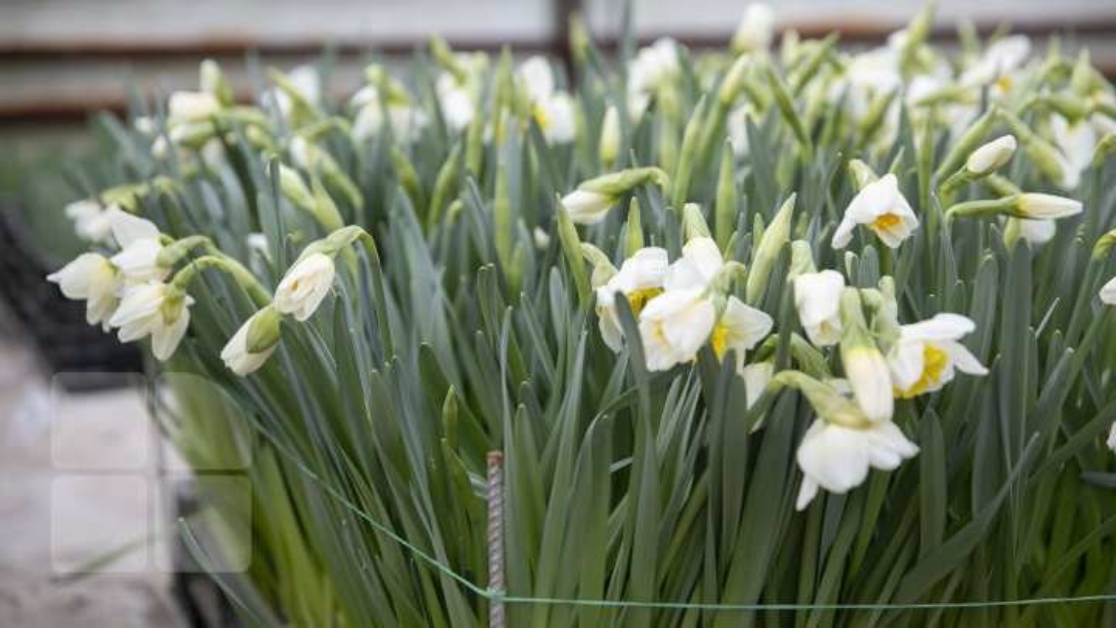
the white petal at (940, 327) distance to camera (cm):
85.6
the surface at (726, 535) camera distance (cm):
92.0
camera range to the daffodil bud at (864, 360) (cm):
83.7
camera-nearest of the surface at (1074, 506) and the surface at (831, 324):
surface at (831, 324)
